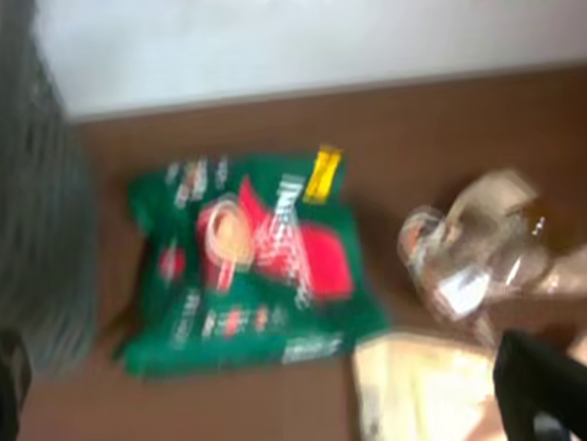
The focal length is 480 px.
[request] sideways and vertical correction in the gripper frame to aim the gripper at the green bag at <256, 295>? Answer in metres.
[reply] Shift 0.007 m to the left and 0.175 m down.
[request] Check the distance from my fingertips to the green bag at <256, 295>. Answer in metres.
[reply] The gap is 0.294 m.
